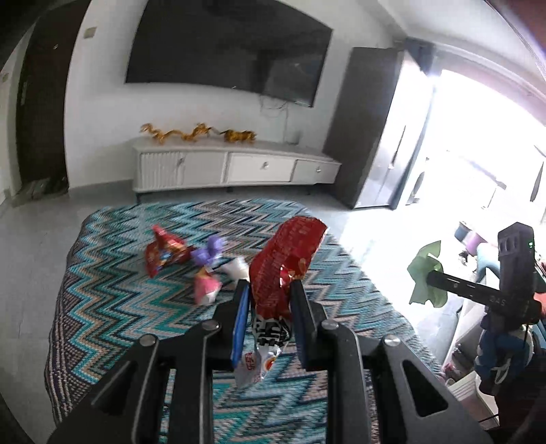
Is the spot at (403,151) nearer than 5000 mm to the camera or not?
Yes

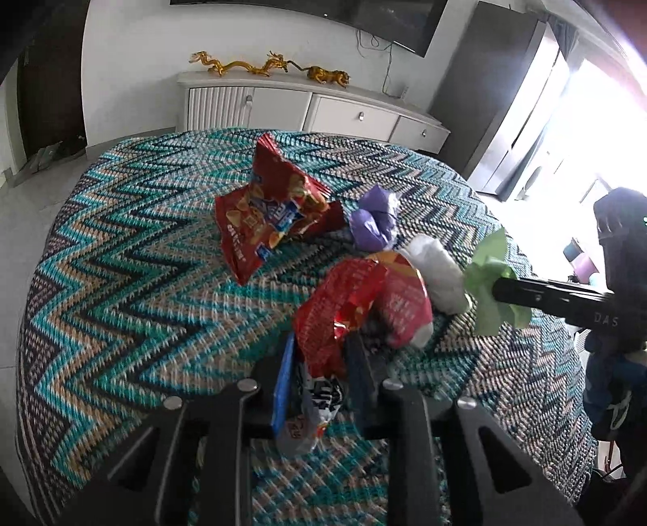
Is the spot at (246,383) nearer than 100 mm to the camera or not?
Yes

